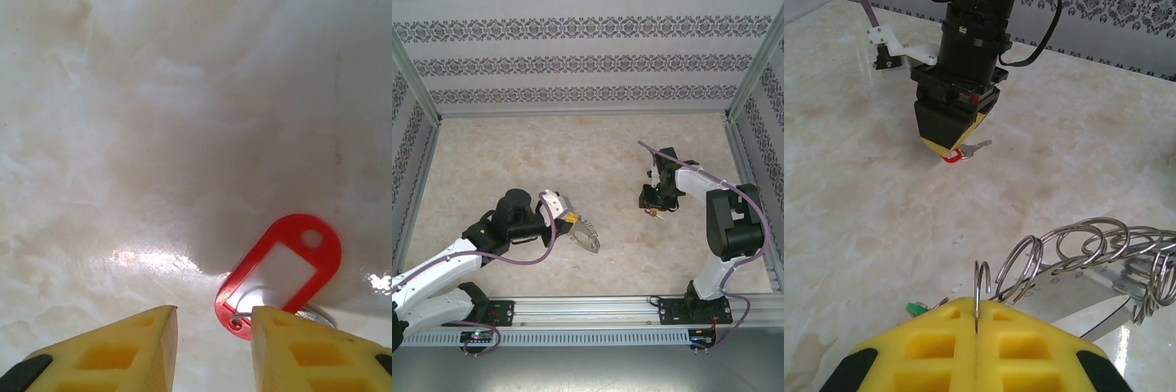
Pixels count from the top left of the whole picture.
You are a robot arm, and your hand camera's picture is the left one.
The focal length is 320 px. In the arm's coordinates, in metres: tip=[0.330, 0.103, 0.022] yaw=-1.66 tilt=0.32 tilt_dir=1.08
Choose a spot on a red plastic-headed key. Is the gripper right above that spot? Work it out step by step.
Red plastic-headed key: at (282, 274)
Where the gripper would land: (226, 293)
Offset right in the image: about 0.018 m
Offset up in the image: about 0.011 m
Image right, in the arm's axes = (cos(yaw), sin(yaw)) = (cos(-1.66), sin(-1.66)) = (-0.089, -0.996)
Image up, in the arm's axes = (-sin(yaw), cos(yaw)) = (0.996, -0.089)
Move = offset right * image right + offset up * image up = 0.018 * (-0.089, -0.996) + 0.011 * (0.996, -0.089) = (0.009, -0.019) m
New position = tip + move = (0.330, 0.103) + (0.009, -0.019) = (0.339, 0.084) m
Distance to move = sqrt(0.009^2 + (-0.019)^2) = 0.021 m
Lined up (within 0.02 m)? 0.021 >= 0.02, so no
